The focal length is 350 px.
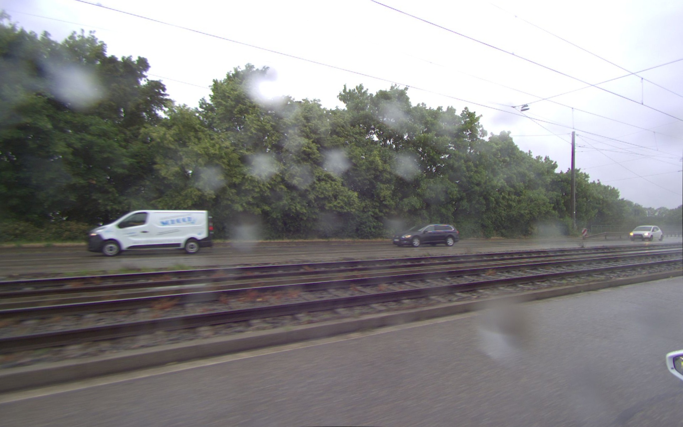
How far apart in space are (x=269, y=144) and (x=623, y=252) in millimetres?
22038

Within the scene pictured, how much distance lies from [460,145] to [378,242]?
42.4ft

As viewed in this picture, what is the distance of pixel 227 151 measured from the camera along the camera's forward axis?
22367 mm

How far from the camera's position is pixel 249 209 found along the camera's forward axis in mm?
24456

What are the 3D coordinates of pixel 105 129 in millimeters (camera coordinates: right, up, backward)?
(-13858, 4811, -20338)

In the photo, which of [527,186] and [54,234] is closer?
[54,234]

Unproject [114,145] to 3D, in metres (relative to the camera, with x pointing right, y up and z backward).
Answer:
(-13.06, 3.84, -19.92)

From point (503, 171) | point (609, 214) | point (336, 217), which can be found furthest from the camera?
point (609, 214)

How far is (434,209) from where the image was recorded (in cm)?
3108

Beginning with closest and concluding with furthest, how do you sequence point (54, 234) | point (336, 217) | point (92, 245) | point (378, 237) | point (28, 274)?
point (28, 274) < point (92, 245) < point (54, 234) < point (336, 217) < point (378, 237)

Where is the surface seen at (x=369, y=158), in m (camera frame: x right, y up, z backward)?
(2.13, 4.63, -29.14)

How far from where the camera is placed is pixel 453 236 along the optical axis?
23437 millimetres

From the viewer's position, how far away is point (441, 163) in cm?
3520

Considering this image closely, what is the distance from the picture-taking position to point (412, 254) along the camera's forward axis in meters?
12.5

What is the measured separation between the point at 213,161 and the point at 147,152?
3964mm

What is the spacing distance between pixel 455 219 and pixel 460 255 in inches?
842

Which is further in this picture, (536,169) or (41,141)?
(536,169)

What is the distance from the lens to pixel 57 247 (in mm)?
16248

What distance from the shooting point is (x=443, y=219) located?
1228 inches

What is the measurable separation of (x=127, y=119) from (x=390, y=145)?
20530mm

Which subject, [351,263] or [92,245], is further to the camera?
[92,245]

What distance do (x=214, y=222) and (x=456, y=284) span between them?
1253 cm

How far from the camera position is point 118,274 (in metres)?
7.82
